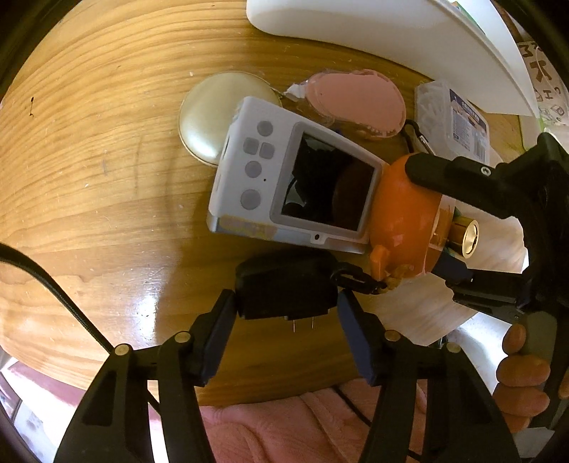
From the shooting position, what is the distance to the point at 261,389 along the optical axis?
16.5 centimetres

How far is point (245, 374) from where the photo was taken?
0.155m

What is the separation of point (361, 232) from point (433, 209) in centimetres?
4.2

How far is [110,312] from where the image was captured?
0.115 meters

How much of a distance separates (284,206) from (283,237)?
0.58 inches

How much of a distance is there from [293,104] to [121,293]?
164 mm

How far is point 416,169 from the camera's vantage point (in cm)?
8.6

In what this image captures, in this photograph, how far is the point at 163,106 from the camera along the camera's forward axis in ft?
0.308

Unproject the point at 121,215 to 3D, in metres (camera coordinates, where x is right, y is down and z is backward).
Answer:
(-0.099, -0.014, -0.104)

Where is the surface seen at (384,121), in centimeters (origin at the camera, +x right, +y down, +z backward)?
(6.2, -7.3, -11.2)

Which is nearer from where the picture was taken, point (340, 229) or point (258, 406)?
point (340, 229)

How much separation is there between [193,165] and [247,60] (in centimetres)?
7.3

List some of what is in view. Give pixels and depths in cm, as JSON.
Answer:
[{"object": "black charger", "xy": [286, 287], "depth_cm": 11.6}]

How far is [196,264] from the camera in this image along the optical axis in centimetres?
12.3

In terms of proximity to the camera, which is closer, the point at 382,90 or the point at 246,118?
the point at 246,118

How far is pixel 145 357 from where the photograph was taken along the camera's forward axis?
2.56 inches

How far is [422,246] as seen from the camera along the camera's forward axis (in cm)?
9.3

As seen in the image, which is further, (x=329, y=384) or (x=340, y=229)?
(x=329, y=384)
